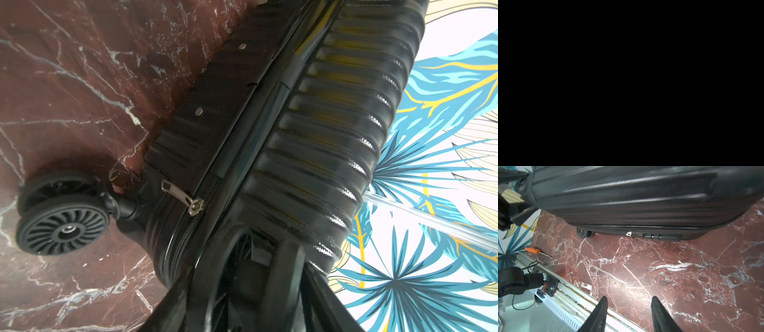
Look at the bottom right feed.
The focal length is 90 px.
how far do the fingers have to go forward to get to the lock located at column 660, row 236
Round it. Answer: The axial distance from the jaws to the lock located at column 660, row 236 is 0.12 m.
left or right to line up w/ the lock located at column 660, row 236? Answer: With the gripper as reference, the lock located at column 660, row 236 sits to the right.
